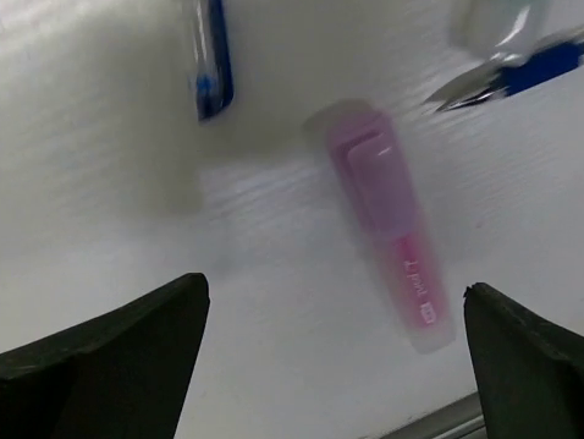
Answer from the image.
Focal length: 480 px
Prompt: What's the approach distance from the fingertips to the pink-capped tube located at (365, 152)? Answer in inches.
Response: 1.6 in

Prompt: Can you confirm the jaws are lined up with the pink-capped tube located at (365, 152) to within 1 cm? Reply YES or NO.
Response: NO

